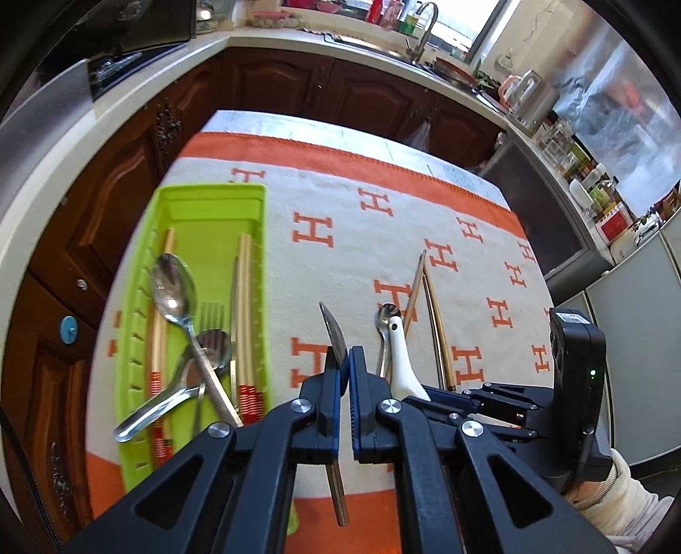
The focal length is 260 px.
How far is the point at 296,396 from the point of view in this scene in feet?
0.669

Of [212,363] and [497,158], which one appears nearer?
[212,363]

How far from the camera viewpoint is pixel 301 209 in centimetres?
30.1

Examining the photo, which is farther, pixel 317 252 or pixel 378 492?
pixel 317 252

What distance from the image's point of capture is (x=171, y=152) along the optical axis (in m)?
0.447

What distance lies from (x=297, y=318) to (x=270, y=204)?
14.4cm

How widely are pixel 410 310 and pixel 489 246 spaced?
0.764 feet

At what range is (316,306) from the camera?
24.9cm

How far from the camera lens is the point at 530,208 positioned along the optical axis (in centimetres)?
71.1

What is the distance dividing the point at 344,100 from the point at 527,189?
724 mm

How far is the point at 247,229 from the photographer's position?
0.263m

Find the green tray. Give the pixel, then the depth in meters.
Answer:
(213, 196), 0.234 meters

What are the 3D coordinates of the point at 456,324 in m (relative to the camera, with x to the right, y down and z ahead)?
(0.139, 0.043, 0.287)

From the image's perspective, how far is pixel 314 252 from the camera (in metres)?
0.278

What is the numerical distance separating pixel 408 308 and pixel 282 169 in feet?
0.800

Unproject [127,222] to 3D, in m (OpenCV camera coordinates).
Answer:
(-0.381, -0.119, 0.346)

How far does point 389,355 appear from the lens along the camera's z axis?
24.5cm

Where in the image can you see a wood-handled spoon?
(333, 330)

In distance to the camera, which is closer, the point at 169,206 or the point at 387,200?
the point at 169,206
